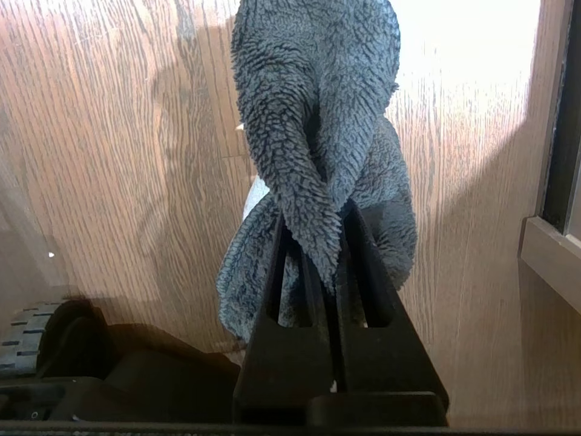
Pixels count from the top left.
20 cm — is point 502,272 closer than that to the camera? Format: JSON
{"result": false}

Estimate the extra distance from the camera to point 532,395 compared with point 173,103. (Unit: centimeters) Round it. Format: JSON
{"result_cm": 16}

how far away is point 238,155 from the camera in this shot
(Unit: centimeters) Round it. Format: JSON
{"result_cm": 47}

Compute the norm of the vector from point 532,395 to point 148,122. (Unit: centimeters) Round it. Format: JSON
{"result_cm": 68}

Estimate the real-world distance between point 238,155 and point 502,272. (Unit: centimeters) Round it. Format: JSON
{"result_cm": 38}

